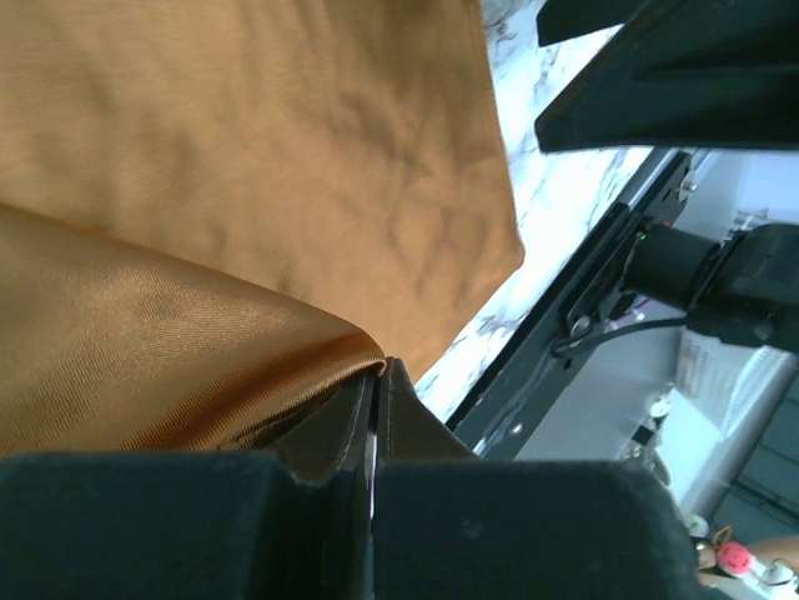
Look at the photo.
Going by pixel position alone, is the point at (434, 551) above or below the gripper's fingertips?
below
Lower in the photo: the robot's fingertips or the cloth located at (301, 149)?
the robot's fingertips
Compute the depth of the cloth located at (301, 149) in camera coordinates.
16.9 cm
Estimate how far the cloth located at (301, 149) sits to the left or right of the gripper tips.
2.9 cm left
